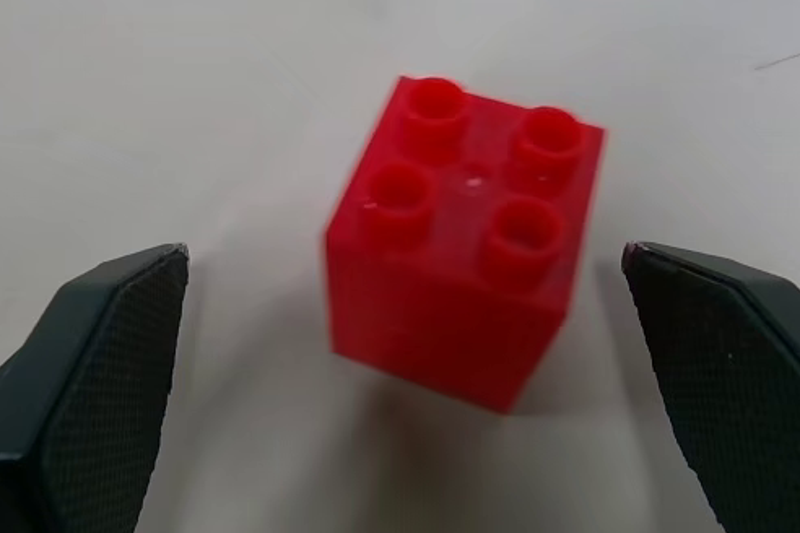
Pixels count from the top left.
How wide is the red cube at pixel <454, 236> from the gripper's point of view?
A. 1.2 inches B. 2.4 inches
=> A.
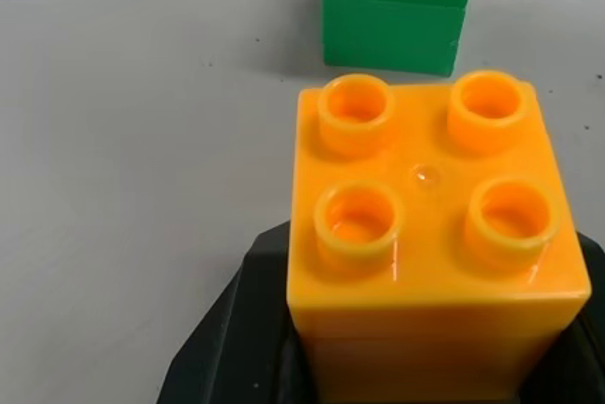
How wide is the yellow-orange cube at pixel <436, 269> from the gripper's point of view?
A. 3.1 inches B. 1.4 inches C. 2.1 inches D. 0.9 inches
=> B.
